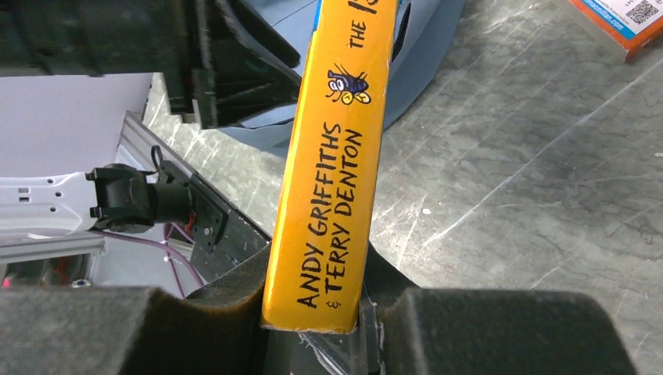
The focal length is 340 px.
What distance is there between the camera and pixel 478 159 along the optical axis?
0.300 metres

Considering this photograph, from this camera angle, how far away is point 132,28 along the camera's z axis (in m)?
0.177

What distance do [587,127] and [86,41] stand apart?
33.1cm

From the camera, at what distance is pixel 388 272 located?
0.294 feet

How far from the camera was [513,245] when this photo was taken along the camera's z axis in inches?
11.08

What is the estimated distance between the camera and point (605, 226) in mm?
247

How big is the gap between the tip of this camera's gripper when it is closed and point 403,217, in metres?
0.205

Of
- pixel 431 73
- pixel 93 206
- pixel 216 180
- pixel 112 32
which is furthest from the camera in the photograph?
pixel 216 180

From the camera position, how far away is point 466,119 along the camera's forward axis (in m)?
0.306

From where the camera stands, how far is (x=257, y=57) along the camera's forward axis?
212 mm

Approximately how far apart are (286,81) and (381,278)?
0.187m

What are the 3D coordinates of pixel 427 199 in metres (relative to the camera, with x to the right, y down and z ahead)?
(0.086, 0.013, 0.326)

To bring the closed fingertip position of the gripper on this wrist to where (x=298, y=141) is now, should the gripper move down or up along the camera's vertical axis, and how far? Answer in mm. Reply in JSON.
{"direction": "up", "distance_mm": 29}

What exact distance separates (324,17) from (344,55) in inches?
0.43

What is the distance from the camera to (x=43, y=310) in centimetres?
3.2

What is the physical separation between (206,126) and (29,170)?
62.6 cm

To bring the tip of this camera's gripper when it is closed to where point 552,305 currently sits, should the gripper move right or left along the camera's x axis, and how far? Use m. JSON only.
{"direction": "right", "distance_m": 0.026}

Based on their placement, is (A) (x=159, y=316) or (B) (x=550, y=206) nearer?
(A) (x=159, y=316)

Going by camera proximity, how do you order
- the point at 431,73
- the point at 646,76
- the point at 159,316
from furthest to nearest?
the point at 431,73
the point at 646,76
the point at 159,316

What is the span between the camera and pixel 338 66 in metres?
0.080

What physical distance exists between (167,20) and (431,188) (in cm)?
24.9

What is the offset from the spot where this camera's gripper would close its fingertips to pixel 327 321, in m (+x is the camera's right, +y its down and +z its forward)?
(0.004, 0.010, -0.078)

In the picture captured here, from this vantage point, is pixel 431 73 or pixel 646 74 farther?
pixel 431 73

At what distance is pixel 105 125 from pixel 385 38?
0.776 metres

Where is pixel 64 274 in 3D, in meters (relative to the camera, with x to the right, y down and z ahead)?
(-0.656, 0.213, 0.805)

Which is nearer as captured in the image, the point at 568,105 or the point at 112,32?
the point at 112,32

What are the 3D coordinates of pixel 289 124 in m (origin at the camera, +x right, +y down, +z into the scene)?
(-0.051, -0.065, 0.358)
